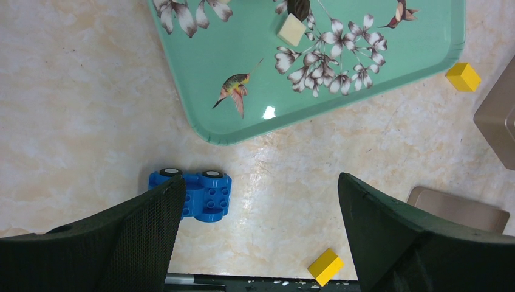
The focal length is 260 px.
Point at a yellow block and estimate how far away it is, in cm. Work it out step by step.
Location: (328, 264)
Endpoints: (317, 259), (333, 275)
Span in the image = sqrt((333 - 317)**2 + (275 - 259)**2) = 23 px
Real span ~ 3.4 cm
Depth = focal length * real span / span in the image = 260 * 3.4 / 23 = 38.4 cm
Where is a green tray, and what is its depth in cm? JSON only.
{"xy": [213, 53], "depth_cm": 29.7}
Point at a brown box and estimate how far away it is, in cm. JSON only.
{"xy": [494, 117], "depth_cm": 46.2}
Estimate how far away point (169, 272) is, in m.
0.341
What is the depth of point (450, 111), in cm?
46.5
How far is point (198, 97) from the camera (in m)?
0.302
